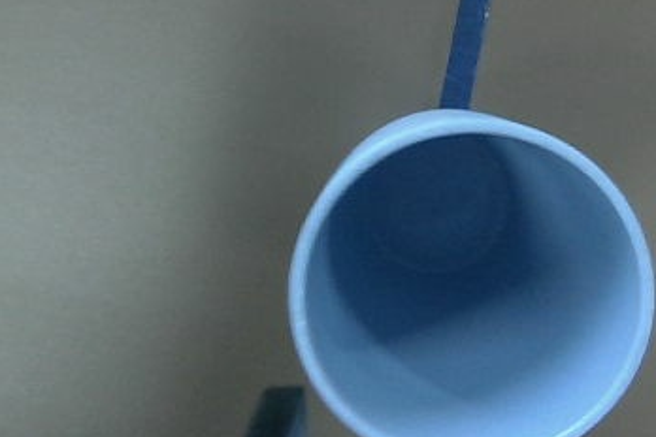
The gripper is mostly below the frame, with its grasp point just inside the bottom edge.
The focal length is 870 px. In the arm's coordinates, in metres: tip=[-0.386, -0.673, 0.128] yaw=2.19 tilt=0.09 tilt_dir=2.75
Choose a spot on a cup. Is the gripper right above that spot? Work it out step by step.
Cup: at (474, 283)
Where the gripper would land: (433, 260)
Error right in the image ≈ 0.012 m
Error up in the image ≈ -0.005 m
Image right, in the arm's axes = (cos(yaw), sin(yaw)) = (cos(2.19), sin(2.19)) = (-0.580, 0.814)
Image up, in the arm's axes = (-sin(yaw), cos(yaw)) = (-0.814, -0.580)
Move = error right × image right + error up × image up = 0.012 × (-0.580, 0.814) + (-0.005) × (-0.814, -0.580) = (-0.003, 0.013) m
Goal = tip + move = (-0.386, -0.673) + (-0.003, 0.013) = (-0.389, -0.660) m
Distance to move = √((-0.003)² + 0.013²) = 0.013 m
Lined up (within 0.02 m)? 0.013 < 0.02, so yes
